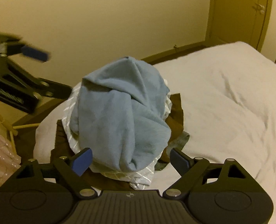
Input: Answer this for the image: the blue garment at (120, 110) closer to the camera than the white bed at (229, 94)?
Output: yes
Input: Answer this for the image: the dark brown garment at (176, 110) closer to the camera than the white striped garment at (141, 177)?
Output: no
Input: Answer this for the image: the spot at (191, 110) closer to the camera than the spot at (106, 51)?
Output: yes
